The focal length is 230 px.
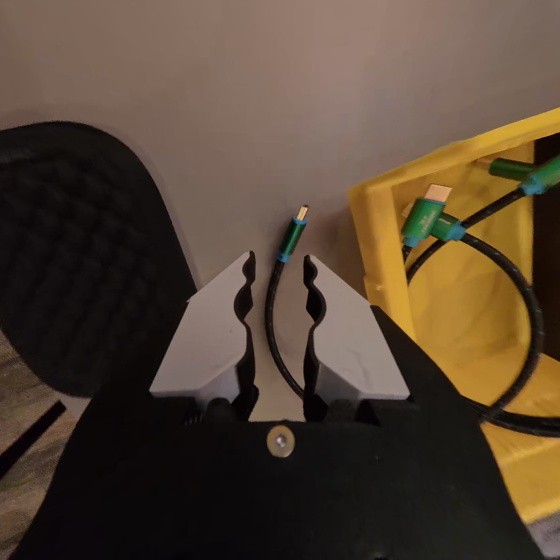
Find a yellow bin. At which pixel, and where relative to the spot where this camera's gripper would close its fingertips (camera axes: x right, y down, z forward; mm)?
(379,242), offset (57, -7, -15)

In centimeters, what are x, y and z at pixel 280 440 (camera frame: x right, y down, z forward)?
(0.0, 3.5, 5.2)

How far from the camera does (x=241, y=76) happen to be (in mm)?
151

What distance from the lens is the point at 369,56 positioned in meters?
0.156

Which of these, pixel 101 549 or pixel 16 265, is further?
pixel 16 265

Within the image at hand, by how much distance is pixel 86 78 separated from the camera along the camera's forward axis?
0.142 meters

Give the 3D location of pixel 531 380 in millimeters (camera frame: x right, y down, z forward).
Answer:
(212, 84, 198)

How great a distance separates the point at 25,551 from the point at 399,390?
8.0cm

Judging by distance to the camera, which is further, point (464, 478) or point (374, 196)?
point (374, 196)

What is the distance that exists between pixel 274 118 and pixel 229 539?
0.195m

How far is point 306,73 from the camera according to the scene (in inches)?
6.10

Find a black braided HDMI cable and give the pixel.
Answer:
[269,321]

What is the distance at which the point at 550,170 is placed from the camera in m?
0.137

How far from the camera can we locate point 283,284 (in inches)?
7.56

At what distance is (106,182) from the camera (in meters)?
0.143

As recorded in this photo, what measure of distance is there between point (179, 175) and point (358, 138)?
0.129m

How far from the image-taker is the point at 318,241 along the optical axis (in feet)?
0.610

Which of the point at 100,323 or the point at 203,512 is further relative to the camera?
the point at 100,323

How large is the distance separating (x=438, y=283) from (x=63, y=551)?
0.800ft
